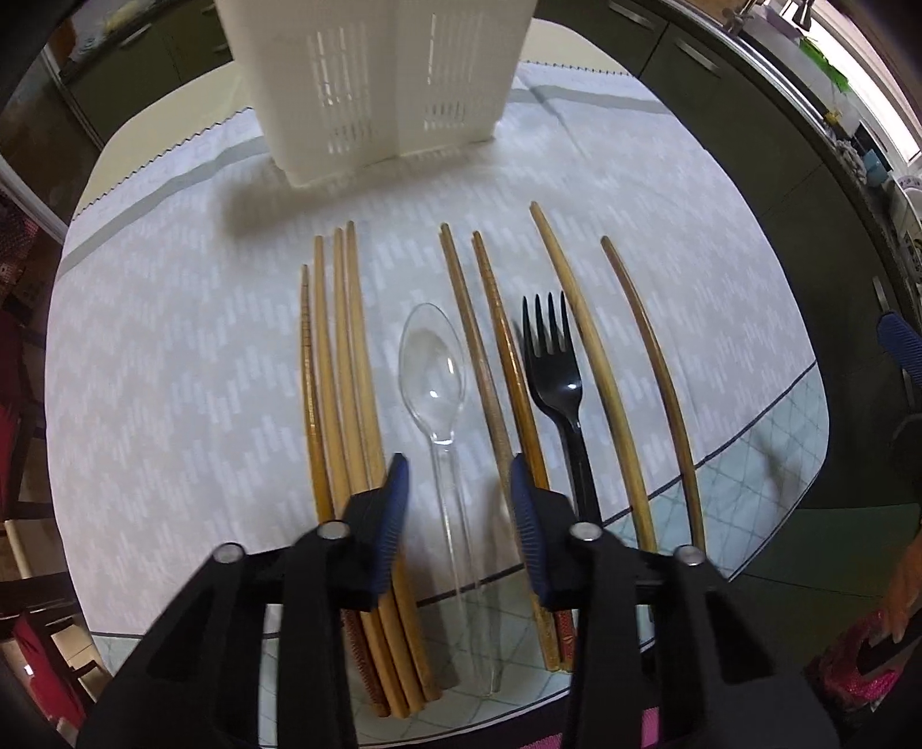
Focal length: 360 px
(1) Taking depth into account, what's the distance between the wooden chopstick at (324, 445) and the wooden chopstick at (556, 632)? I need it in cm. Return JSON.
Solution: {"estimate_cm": 13.7}
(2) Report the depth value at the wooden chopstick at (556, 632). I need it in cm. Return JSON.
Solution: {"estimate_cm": 13.0}
